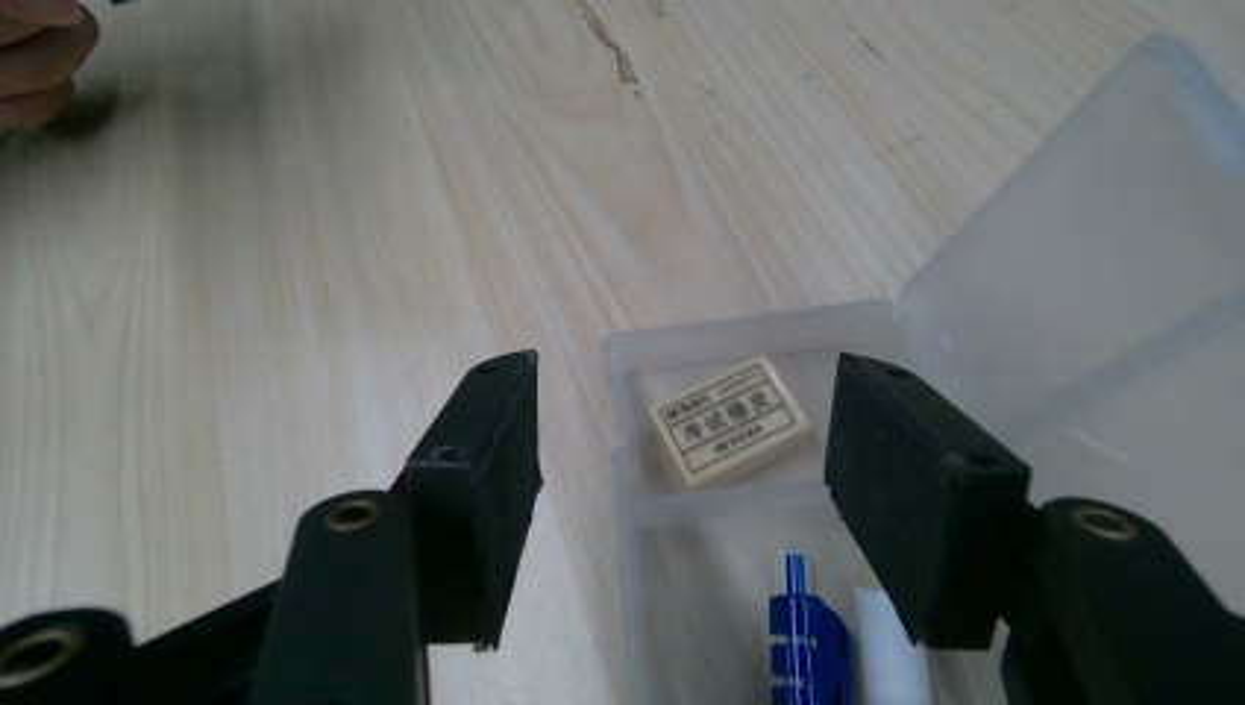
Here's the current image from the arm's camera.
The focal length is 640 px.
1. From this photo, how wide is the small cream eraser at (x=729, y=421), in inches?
0.8 in
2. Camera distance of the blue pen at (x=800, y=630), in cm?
I'd estimate 13.1 cm.
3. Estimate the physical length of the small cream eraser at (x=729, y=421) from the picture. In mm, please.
Approximately 31 mm.
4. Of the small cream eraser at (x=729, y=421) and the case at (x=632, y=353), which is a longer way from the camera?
It would be the case.
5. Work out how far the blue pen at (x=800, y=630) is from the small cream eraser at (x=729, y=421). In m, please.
I get 0.047 m.
